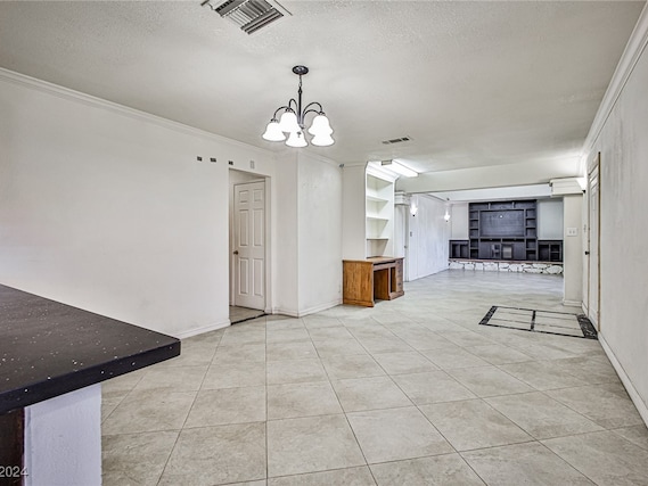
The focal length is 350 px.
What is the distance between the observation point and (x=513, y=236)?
11.9m

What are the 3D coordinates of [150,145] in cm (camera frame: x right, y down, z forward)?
(-187, -106, 380)

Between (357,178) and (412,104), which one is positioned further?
(357,178)

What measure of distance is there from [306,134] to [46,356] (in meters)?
3.94

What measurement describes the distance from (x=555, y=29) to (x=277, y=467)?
311 cm

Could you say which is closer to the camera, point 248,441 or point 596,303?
point 248,441

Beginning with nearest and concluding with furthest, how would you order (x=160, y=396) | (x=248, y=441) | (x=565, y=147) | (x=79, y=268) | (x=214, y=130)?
(x=248, y=441) < (x=160, y=396) < (x=79, y=268) < (x=214, y=130) < (x=565, y=147)

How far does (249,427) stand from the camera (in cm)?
225

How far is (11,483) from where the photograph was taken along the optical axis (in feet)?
2.67

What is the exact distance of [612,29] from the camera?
7.26 ft

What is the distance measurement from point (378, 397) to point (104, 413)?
1935mm

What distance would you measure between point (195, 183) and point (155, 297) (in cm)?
140

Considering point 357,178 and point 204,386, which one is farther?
point 357,178

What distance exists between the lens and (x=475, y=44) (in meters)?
2.39

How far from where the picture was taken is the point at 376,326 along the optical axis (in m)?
4.70

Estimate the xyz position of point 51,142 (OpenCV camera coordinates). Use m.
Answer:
(-2.35, -0.87, 3.05)

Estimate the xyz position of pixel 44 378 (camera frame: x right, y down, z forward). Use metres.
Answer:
(-0.56, 0.27, 0.71)

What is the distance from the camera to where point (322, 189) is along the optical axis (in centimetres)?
577

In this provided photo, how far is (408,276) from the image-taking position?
9.24 meters

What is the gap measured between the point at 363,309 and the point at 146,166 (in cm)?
376

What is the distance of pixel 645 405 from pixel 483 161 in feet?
15.1

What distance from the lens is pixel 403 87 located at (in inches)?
121

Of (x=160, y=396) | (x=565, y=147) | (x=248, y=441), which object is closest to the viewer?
(x=248, y=441)
